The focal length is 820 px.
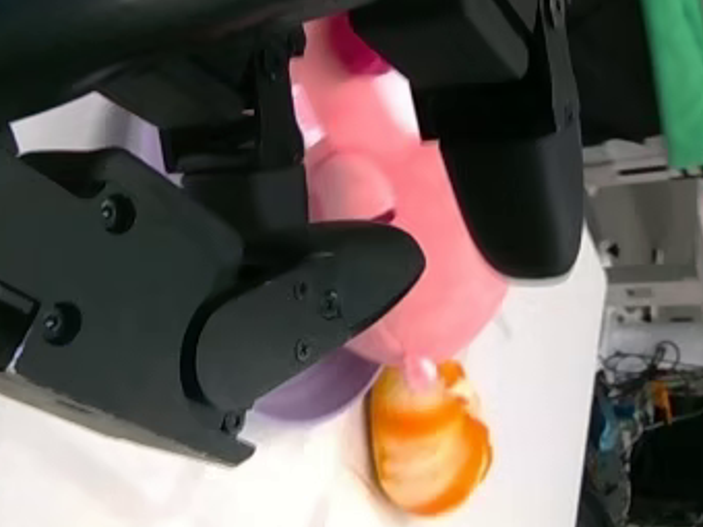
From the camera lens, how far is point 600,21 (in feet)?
3.142

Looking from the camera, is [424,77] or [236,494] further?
[236,494]

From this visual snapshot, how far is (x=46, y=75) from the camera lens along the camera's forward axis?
0.064 meters

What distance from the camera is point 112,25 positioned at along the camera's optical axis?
0.064 meters

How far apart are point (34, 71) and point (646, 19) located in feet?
3.269

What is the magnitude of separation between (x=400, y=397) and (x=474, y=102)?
33.7cm

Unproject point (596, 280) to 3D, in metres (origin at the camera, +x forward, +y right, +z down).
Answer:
(0.879, 0.268, 0.018)

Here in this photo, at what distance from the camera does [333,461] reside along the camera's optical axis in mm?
446

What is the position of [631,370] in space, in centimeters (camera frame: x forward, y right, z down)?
(287.1, 99.7, 38.4)

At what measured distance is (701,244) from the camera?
1.222 m

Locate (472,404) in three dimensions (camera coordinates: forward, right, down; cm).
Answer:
(52.2, 7.7, 8.8)

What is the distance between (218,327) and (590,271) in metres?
0.805

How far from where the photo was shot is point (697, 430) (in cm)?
271.4

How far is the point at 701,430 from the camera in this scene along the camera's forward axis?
2.706 m

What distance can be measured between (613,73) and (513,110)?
951 mm

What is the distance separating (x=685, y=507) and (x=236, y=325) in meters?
2.824

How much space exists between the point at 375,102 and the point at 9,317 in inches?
10.14

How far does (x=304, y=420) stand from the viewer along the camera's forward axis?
1.282ft

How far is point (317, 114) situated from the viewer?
1.040 feet

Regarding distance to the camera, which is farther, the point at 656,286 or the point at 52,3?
the point at 656,286

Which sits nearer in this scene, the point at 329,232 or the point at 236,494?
the point at 329,232

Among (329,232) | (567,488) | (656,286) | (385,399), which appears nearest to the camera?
(329,232)

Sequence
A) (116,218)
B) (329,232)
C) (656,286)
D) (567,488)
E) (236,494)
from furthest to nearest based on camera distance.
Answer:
(656,286) > (567,488) > (236,494) > (329,232) > (116,218)
